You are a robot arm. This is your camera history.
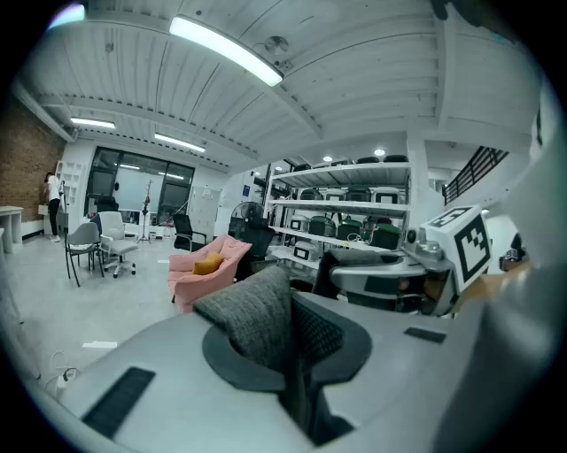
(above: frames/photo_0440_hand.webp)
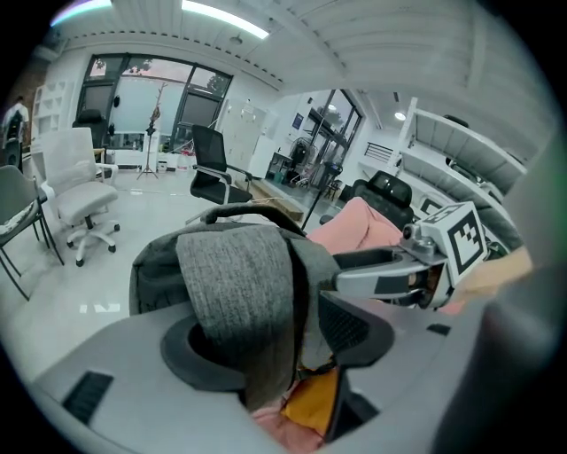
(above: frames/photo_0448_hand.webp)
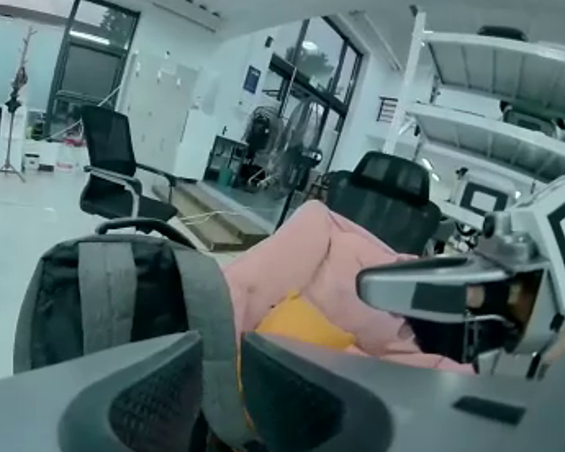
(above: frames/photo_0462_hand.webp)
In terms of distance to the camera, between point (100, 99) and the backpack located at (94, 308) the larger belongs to point (100, 99).
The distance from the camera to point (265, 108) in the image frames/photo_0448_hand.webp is 2.89 m.
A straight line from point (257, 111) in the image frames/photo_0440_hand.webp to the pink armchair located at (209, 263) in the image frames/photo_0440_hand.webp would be 2.47 m long.
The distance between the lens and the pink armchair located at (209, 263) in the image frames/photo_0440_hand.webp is 1.09 m.
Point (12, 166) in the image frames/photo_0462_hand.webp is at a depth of 1.73 m.
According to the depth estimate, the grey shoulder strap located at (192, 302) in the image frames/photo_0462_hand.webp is 0.30 m from the camera.
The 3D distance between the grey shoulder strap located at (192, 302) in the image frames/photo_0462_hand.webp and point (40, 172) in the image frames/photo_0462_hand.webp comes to 3.61 m.
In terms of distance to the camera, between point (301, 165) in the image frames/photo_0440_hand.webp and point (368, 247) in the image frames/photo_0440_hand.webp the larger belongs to point (301, 165) in the image frames/photo_0440_hand.webp.
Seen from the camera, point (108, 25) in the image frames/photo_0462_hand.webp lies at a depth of 2.38 m.
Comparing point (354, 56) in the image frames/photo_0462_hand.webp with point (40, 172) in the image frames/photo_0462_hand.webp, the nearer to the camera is point (40, 172) in the image frames/photo_0462_hand.webp.
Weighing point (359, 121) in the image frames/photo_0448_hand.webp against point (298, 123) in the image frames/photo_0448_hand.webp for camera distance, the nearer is point (298, 123) in the image frames/photo_0448_hand.webp.
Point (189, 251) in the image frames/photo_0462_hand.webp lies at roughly 0.35 m from the camera.
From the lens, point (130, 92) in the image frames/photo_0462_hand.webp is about 2.50 m away.
